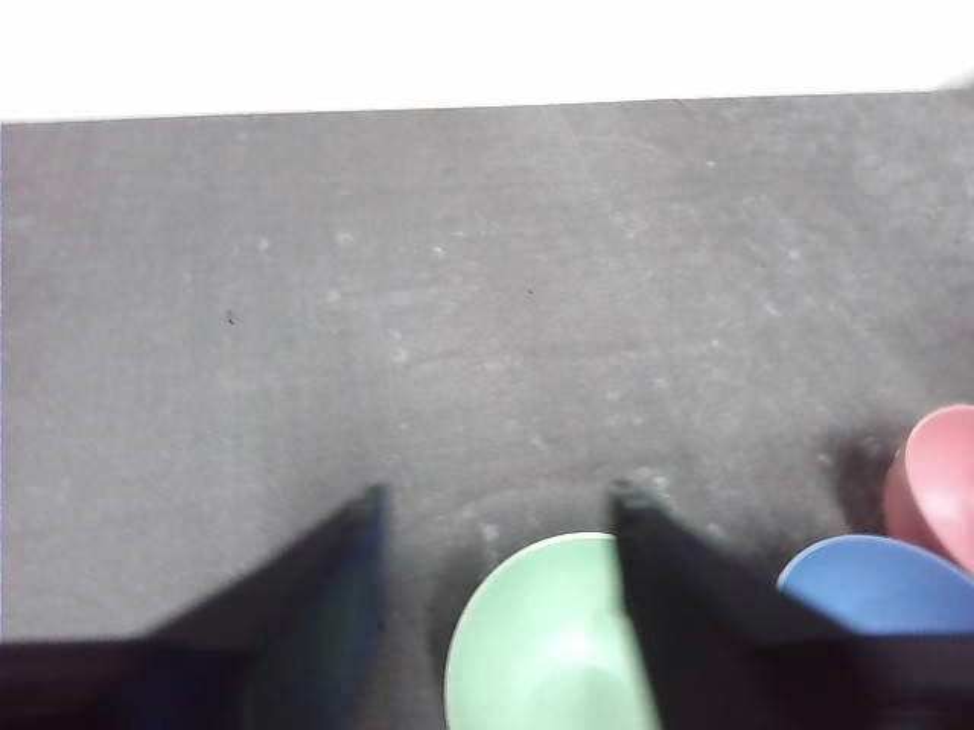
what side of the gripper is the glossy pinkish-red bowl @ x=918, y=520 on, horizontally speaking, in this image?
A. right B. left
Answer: A.
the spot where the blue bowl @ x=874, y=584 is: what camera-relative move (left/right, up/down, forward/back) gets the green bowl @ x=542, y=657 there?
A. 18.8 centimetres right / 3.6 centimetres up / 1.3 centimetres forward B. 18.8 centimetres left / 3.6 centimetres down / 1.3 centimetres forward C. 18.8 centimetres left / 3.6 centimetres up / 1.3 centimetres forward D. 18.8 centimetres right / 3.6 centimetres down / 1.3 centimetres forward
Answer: A.
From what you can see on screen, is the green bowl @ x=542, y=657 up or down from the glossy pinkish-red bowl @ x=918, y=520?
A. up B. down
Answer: B.
